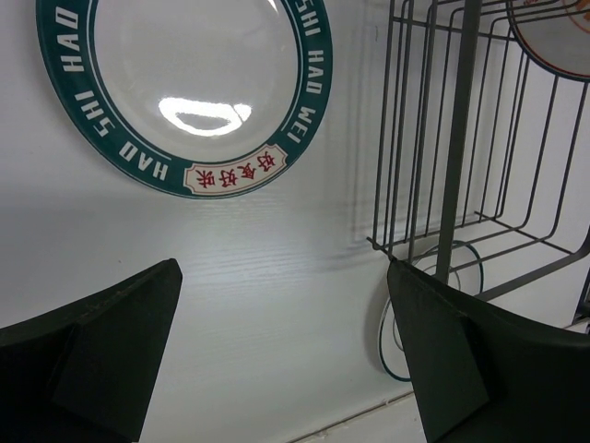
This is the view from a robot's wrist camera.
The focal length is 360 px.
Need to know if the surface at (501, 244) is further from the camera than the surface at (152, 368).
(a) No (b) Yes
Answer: b
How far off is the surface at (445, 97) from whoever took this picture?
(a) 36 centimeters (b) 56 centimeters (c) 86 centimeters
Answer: a
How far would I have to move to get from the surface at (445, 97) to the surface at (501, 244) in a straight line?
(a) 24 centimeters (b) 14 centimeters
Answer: a
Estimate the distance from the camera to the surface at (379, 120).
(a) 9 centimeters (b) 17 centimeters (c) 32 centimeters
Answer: c
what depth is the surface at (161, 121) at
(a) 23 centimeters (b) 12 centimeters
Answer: a
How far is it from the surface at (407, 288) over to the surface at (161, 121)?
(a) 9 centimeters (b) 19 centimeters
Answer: b
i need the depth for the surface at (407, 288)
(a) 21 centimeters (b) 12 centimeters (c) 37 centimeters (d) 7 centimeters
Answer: b
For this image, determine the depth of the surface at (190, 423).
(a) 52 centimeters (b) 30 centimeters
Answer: b
